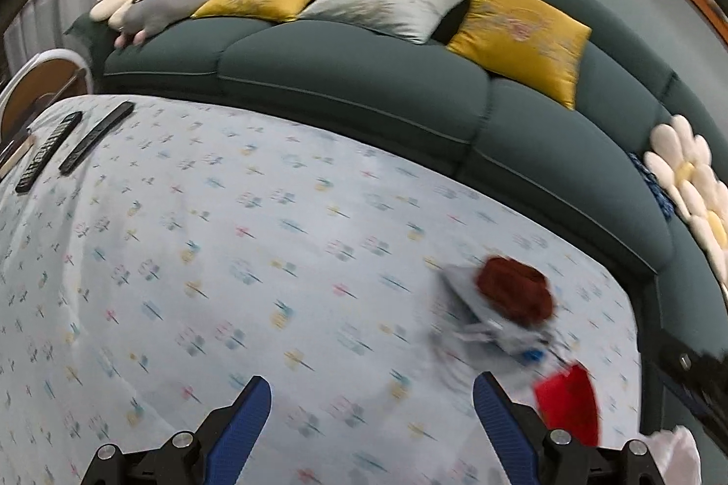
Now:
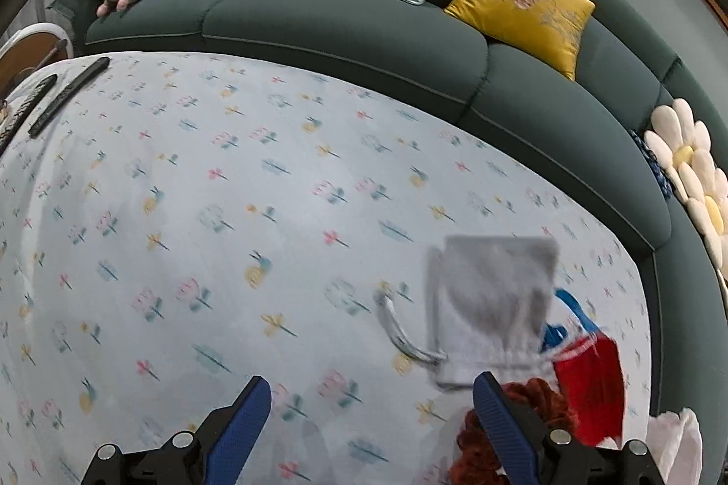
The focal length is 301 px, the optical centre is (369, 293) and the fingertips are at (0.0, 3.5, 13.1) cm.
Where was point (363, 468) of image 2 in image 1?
[366, 475]
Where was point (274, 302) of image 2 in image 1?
[295, 342]
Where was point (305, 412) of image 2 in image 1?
[319, 429]
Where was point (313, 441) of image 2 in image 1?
[325, 452]
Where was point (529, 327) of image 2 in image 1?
[519, 360]
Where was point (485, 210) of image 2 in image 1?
[473, 259]
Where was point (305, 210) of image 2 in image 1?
[319, 265]
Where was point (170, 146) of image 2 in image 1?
[201, 203]
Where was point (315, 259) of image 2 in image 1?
[327, 307]
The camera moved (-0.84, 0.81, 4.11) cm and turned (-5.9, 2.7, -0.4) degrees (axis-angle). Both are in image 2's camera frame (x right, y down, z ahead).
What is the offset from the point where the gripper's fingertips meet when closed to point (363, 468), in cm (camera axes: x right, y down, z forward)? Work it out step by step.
Same point in image 1: (366, 475)
Lens distortion: too large to triangulate
Depth by eye ≈ 14.0 cm
Right of the camera ≈ -0.4 cm
Down from the camera ≈ 9.2 cm
Offset = (right, down, depth) - fingertips = (-0.4, 9.2, 14.0) - (0.0, 3.5, 13.1) = (-0.4, 5.7, 0.9) cm
Between the fingers? no
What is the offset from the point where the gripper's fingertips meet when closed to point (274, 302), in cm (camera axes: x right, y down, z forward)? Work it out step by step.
Same point in image 1: (295, 342)
Lens distortion: small
With the camera's turn undone = (295, 342) rotated by (5.9, -2.7, 0.4) degrees = (280, 310)
Shift in y = 310 - 302 = 8 px, too small to triangulate
Depth by eye ≈ 15.9 cm
Right of the camera ≈ -5.2 cm
Down from the camera ≈ 0.5 cm
Offset = (right, down, depth) - fingertips = (-5.2, 0.5, 15.9) - (0.0, 3.5, 13.1) = (-5.2, -3.0, 2.8) cm
Between the fingers? no
